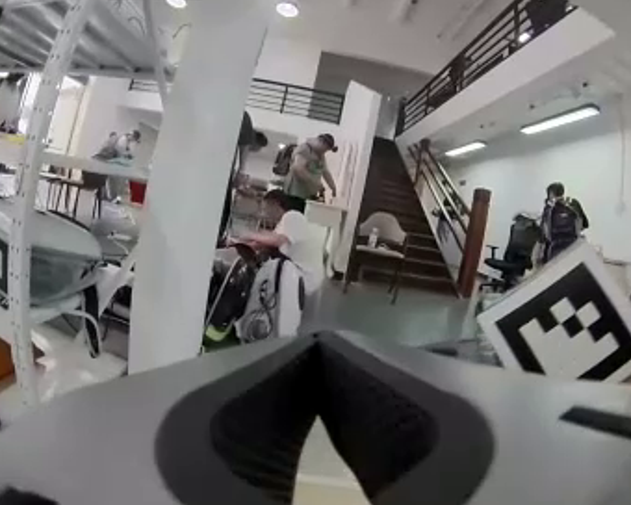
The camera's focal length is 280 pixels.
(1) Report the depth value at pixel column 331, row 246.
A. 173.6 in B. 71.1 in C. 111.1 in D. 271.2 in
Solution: C
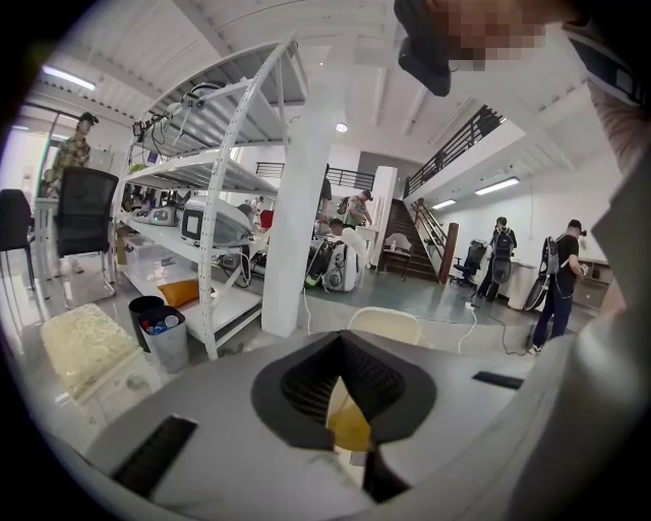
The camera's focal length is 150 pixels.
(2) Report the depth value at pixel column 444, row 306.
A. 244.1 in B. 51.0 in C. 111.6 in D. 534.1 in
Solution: B
